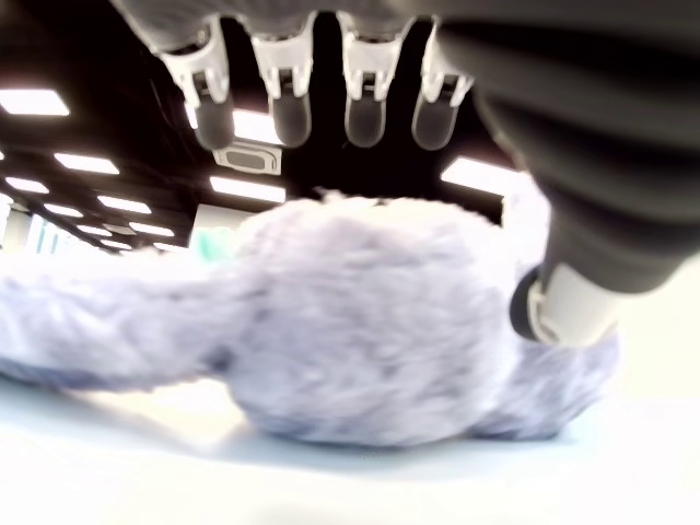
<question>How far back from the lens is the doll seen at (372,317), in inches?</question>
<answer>The camera is 4.6 in from the doll seen at (372,317).</answer>
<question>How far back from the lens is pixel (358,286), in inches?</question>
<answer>The camera is 4.6 in from pixel (358,286).</answer>
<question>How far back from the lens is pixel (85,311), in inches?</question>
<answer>The camera is 3.6 in from pixel (85,311).</answer>
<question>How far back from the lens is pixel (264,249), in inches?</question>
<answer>The camera is 5.0 in from pixel (264,249).</answer>
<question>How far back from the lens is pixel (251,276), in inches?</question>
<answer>The camera is 4.7 in from pixel (251,276).</answer>
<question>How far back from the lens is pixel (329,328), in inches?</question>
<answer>The camera is 4.6 in from pixel (329,328).</answer>
